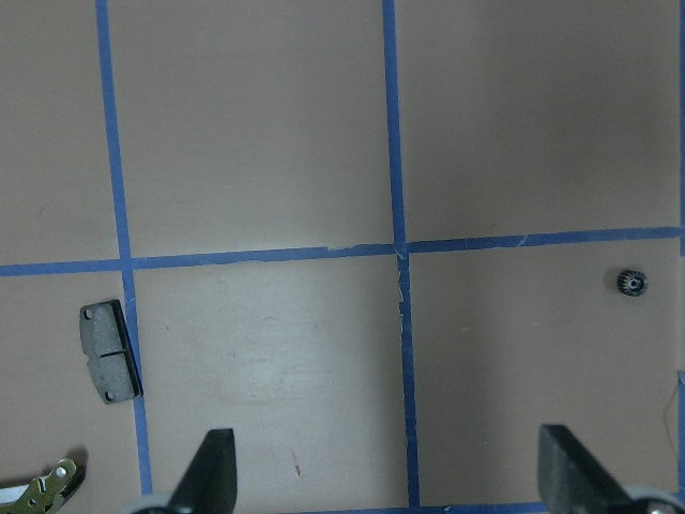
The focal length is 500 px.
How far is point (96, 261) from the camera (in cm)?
43.4
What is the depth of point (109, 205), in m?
0.430
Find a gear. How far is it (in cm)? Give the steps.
Location: (632, 283)
Edge pixels: (617, 283), (647, 283)
Span in pixels = 647 - 617 = 30 px
Actual span ≈ 2.5 cm
Distance = focal length * actual span / span in pixels = 500 * 2.5 / 30 = 41.7 cm
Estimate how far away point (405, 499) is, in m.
0.449
